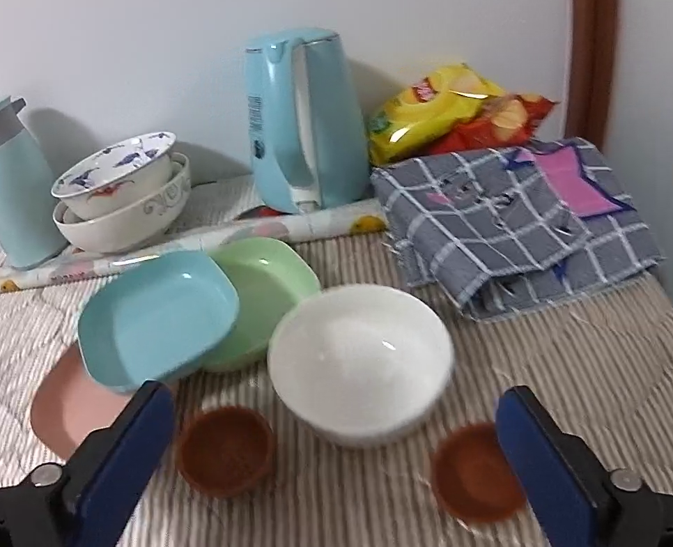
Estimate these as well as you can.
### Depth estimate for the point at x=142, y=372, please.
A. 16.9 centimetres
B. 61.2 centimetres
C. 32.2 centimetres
C

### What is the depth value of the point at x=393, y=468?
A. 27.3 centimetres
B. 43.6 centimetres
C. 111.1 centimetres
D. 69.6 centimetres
A

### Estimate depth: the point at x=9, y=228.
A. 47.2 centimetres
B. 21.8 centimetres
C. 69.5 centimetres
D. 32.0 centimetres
A

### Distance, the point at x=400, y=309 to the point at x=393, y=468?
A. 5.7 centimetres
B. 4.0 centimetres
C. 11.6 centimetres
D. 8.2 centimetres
C

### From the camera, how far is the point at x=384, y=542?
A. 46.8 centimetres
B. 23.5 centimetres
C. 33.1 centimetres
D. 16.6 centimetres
B

